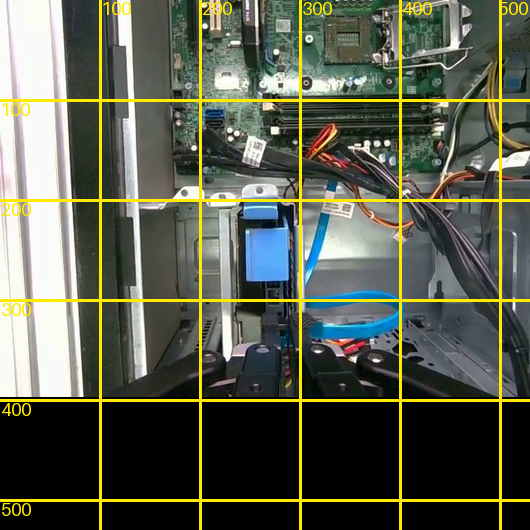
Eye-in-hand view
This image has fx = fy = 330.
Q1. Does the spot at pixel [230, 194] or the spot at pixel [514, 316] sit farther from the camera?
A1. Comparing the spot at pixel [230, 194] with the spot at pixel [514, 316], the object at greater depth is the spot at pixel [514, 316].

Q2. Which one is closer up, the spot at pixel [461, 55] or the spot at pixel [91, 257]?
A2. Between the spot at pixel [461, 55] and the spot at pixel [91, 257], the lens is nearest to the spot at pixel [91, 257].

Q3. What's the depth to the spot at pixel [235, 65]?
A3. The spot at pixel [235, 65] sits 11.5 inches from the camera.

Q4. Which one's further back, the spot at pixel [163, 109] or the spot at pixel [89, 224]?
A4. Of the spot at pixel [163, 109] and the spot at pixel [89, 224], the more distant from the viewpoint is the spot at pixel [163, 109].

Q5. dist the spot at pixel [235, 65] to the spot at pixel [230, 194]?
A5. Straight-line distance, the spot at pixel [235, 65] to the spot at pixel [230, 194]: 7.1 inches.

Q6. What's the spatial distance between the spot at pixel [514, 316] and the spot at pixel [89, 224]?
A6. Taking depth into account, the spot at pixel [514, 316] and the spot at pixel [89, 224] are 9.2 inches apart.

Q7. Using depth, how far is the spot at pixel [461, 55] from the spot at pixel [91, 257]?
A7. The Euclidean distance from the spot at pixel [461, 55] to the spot at pixel [91, 257] measures 12.3 inches.

